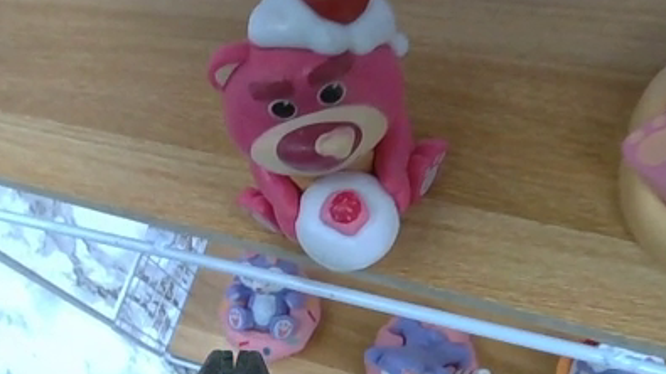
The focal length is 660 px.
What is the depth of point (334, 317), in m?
0.40
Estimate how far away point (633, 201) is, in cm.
13.8
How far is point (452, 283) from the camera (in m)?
0.15
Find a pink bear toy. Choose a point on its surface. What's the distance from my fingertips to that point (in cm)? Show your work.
Where the fingertips would meet: pixel (237, 365), depth ≈ 14.9 cm
Pink bear toy: pixel (314, 88), depth ≈ 12.1 cm
Forward = object depth - fingertip depth = 12.1 - 14.9 = -2.8 cm
Right of the fingertips ≈ 1.5 cm
Down from the fingertips ≈ -5.4 cm
Straight-line distance = √(forward² + right² + down²) = √((-2.8)² + 1.5² + (-5.4)²) = 6.3 cm
